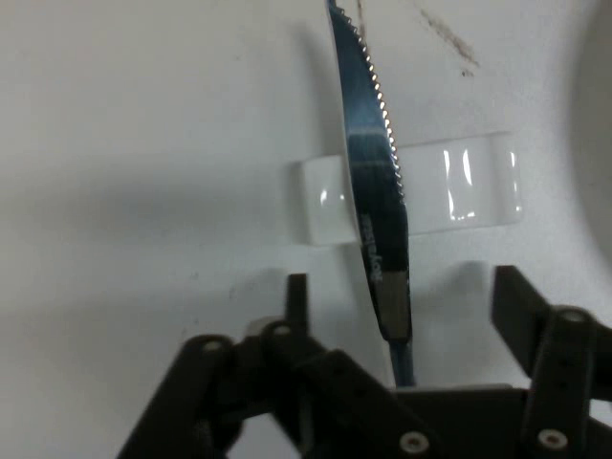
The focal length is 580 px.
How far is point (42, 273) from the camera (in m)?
0.226
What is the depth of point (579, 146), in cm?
20.8
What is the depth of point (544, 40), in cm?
20.8
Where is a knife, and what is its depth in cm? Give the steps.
Location: (375, 183)
Edges: (353, 196), (402, 188)
Apparent size = sqrt((402 - 353)^2 + (196 - 188)^2) = 50 px
True size ≈ 1.7 cm
Depth = focal length * true size / apparent size = 580 * 1.7 / 50 = 19.7 cm
